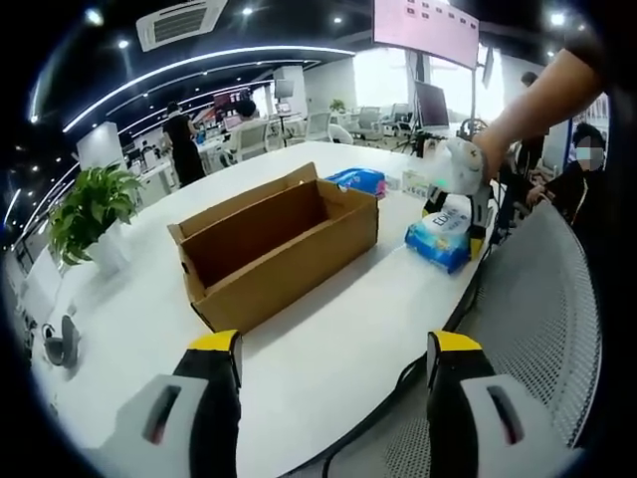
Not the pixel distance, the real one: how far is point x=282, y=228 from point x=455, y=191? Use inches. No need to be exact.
About 12 in.

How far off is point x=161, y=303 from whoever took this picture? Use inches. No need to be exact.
About 11 in.

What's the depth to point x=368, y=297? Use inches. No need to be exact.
About 11 in.

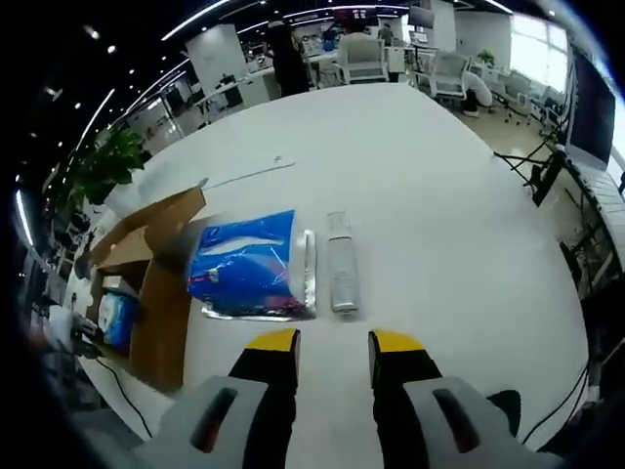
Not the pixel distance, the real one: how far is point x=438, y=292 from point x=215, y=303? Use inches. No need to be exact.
About 10 in.

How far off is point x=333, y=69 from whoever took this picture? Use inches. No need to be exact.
About 79 in.

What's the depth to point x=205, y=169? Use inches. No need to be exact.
About 19 in.

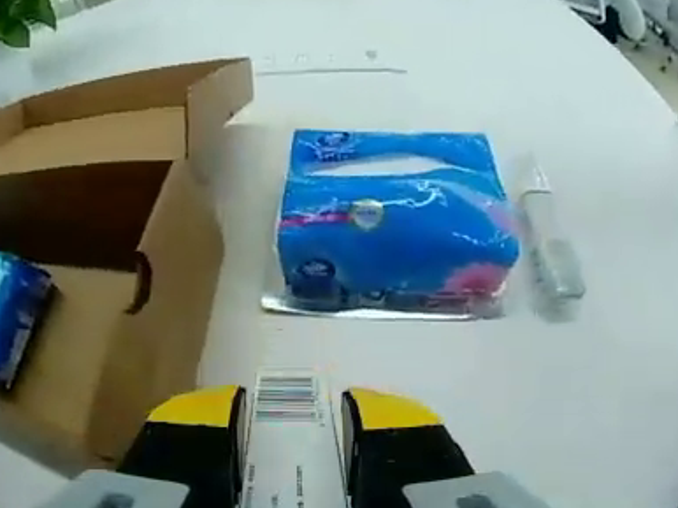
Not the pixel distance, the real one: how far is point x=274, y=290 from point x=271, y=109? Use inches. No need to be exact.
About 8 in.

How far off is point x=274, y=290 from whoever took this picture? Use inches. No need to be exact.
About 9 in.

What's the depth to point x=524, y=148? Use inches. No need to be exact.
About 12 in.

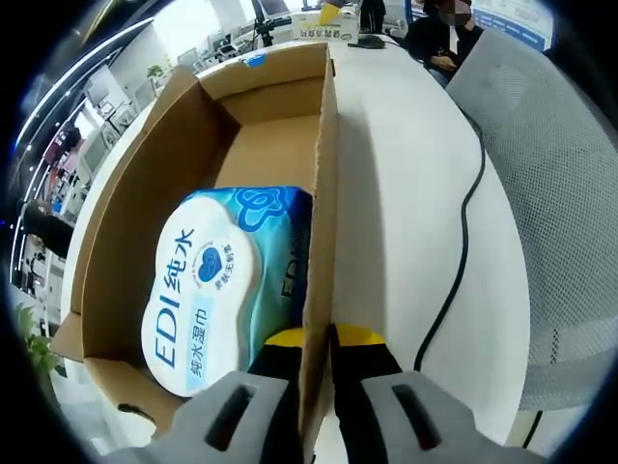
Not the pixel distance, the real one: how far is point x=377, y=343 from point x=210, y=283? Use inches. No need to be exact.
About 3 in.

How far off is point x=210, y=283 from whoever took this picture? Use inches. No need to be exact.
About 3 in.

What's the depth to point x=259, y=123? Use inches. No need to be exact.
About 9 in.

